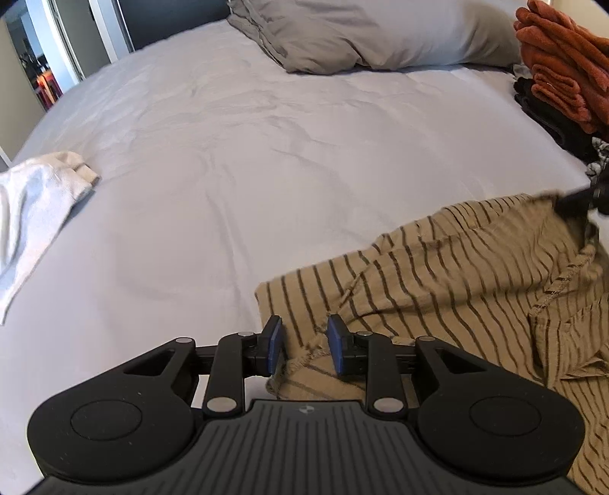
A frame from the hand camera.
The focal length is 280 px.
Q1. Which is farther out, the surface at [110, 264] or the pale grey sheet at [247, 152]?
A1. The pale grey sheet at [247, 152].

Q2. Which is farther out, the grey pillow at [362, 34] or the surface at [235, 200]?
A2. The grey pillow at [362, 34].

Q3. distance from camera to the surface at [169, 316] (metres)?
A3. About 0.220 m.

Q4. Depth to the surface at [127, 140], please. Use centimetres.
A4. About 38.3 cm.

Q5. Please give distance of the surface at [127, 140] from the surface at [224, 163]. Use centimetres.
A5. About 23.6 cm.

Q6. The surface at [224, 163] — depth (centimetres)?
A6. About 31.6 cm.

